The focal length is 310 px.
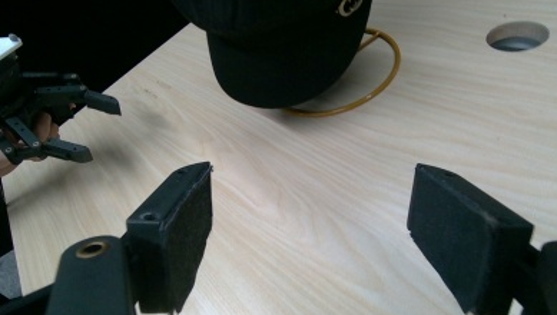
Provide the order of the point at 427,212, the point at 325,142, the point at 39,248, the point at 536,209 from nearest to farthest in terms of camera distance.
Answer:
the point at 427,212
the point at 536,209
the point at 325,142
the point at 39,248

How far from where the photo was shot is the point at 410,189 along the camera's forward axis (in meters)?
0.250

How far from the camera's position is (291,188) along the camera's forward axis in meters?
0.291

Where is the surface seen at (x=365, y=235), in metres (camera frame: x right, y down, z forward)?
(0.068, 0.061, 0.240)

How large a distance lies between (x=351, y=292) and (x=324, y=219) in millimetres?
61

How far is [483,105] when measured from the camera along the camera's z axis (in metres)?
0.272

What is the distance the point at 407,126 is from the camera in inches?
11.30

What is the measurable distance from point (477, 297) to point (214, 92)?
0.407 metres

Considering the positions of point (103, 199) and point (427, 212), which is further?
point (103, 199)

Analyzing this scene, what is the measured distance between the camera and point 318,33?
9.48 inches

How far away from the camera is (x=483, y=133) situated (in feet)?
0.839

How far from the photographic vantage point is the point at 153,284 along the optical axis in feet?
0.227

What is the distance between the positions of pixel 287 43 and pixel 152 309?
0.214m

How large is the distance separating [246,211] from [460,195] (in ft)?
0.765

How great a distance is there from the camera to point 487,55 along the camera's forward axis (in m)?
0.303

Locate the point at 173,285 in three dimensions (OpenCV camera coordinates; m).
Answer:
(-0.024, 0.029, 0.071)

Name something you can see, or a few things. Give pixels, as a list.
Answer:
- gold wire ring (378, 79)

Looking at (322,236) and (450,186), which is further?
(322,236)
